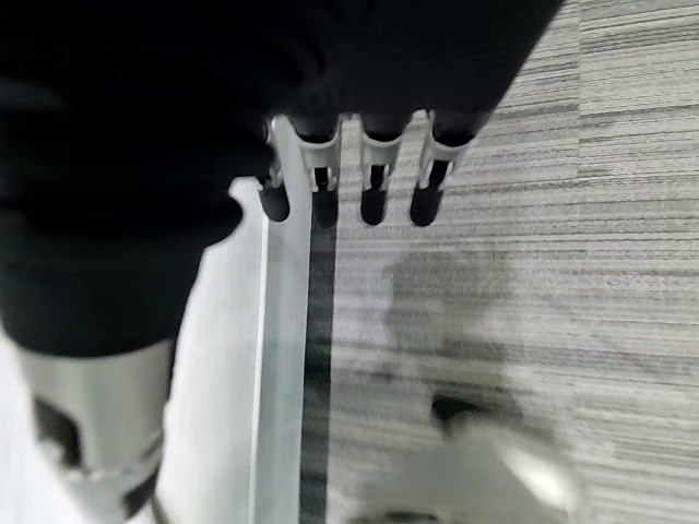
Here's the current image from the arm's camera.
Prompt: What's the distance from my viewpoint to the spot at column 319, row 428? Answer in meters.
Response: About 0.629 m.

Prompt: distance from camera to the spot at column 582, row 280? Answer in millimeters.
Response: About 494 mm.

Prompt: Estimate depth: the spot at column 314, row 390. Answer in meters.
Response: About 0.636 m.

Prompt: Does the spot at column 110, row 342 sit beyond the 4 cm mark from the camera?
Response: Yes.

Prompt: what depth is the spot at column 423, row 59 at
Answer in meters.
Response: About 0.067 m.

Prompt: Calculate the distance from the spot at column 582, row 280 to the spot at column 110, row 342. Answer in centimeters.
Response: About 58.0 cm.

